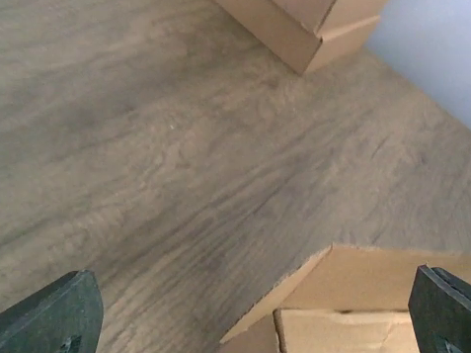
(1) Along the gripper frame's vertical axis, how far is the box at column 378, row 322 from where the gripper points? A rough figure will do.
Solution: In the tool frame, the vertical correction needed to align with the box at column 378, row 322 is 10 centimeters down.
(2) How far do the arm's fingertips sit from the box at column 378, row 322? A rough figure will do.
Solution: The fingertips are 15 centimeters from the box at column 378, row 322.
